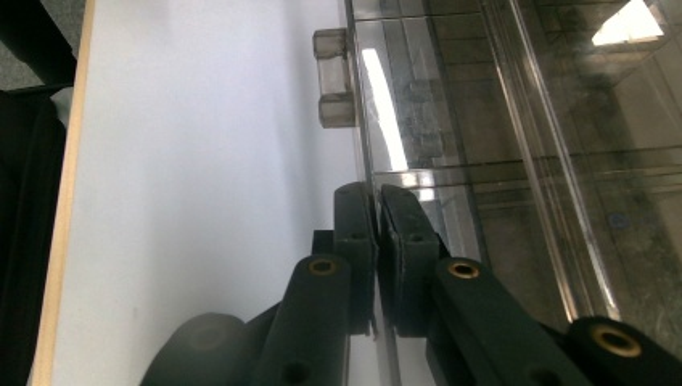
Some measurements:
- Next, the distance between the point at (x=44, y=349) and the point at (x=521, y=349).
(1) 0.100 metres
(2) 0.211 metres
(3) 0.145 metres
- (2)
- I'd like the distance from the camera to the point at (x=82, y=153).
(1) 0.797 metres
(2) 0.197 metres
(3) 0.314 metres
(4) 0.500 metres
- (2)
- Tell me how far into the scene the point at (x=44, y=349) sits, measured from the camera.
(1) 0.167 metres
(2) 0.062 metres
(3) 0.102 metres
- (1)
